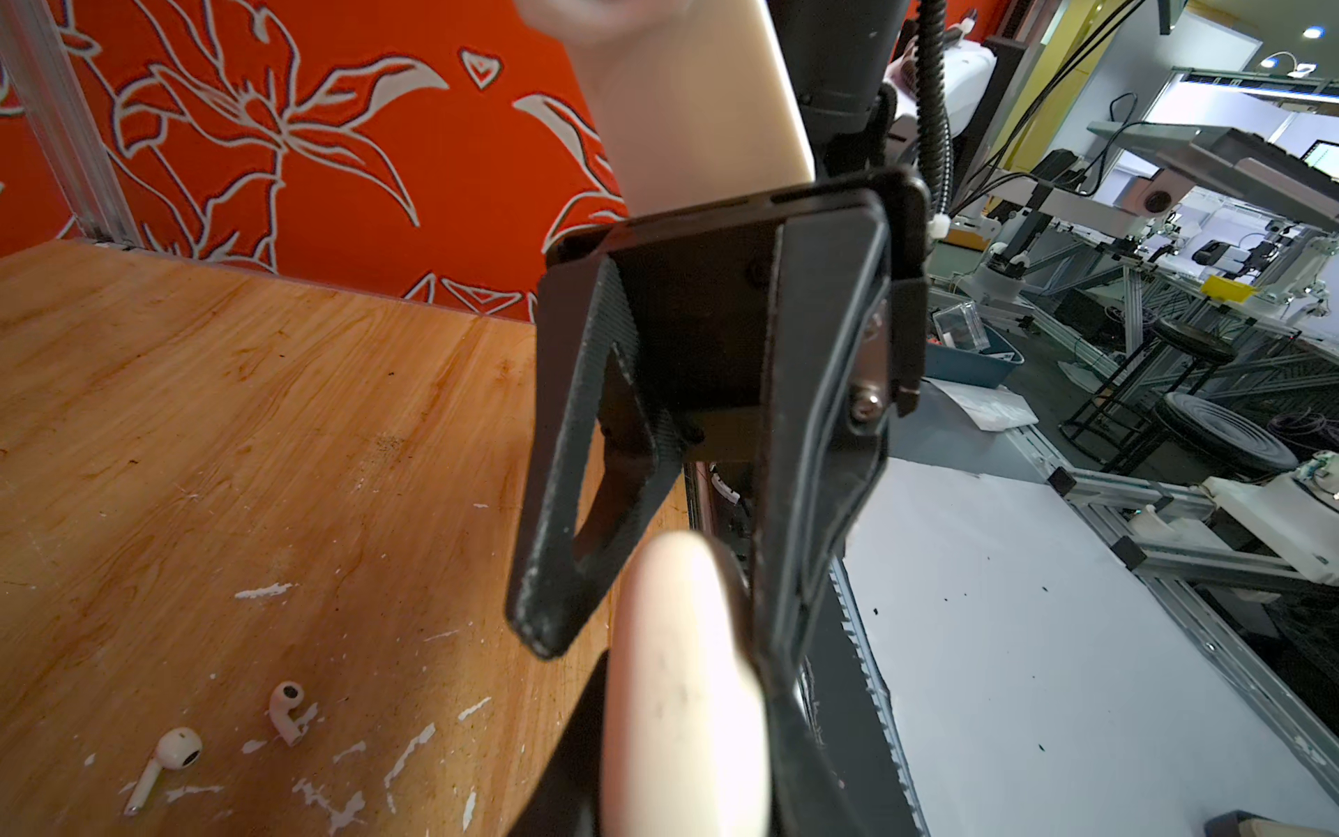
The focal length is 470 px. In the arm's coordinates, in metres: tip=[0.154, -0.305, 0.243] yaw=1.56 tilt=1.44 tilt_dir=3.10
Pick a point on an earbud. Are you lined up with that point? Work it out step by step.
Earbud: pixel (286, 695)
Going straight down, the gripper lands at: (678, 670)
Error right in the picture: about -0.177 m
Error up in the picture: about 0.078 m, ignoring height (the point only appears below the landing spot because of the viewpoint)
Picture right, in the arm's axes = (cos(yaw), sin(yaw)) = (cos(1.56), sin(1.56)) = (0.011, 1.000)
Picture up, in the arm's axes = (-sin(yaw), cos(yaw)) = (-1.000, 0.011)
Move = error right * picture right + error up * picture up = -0.177 * (0.011, 1.000) + 0.078 * (-1.000, 0.011) = (-0.080, -0.176) m
New position = tip + move = (0.154, -0.305) + (-0.080, -0.176) = (0.074, -0.481) m
Length of the move = sqrt((-0.080)^2 + (-0.176)^2) = 0.193 m
Lined up (within 0.02 m)? 0.193 >= 0.02, so no
